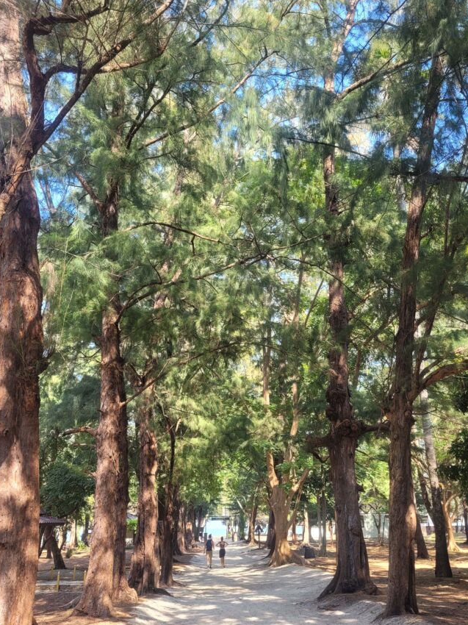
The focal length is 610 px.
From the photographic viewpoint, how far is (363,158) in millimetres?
9341

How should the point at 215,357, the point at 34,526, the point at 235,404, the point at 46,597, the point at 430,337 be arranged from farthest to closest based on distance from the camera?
1. the point at 235,404
2. the point at 46,597
3. the point at 215,357
4. the point at 430,337
5. the point at 34,526

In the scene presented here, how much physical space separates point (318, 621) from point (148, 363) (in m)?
6.59

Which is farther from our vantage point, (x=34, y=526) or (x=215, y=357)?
(x=215, y=357)

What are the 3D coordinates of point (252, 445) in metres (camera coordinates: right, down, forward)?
(0.62, 4.46, 20.35)

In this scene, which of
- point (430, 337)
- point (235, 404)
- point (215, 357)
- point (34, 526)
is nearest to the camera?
point (34, 526)

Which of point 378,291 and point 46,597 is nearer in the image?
point 378,291

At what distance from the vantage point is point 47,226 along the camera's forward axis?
35.1 ft

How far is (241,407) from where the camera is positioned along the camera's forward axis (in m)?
21.6

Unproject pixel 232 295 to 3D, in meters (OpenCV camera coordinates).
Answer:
(-0.03, -0.31, 11.00)

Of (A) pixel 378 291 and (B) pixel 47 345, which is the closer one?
(B) pixel 47 345

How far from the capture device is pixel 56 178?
9.88m

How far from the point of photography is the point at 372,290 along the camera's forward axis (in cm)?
1336

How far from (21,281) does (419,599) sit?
9701 millimetres

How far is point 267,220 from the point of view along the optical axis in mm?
10592

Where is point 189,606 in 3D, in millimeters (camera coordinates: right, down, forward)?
(-1049, 6875, 14165)

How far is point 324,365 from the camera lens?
1389 cm

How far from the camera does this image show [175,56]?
8.18 m

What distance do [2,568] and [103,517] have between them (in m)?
5.19

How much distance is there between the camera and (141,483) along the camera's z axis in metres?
15.7

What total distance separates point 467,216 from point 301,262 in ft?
8.13

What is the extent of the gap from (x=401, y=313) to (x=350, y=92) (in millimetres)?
3831

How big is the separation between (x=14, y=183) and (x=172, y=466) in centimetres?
1329
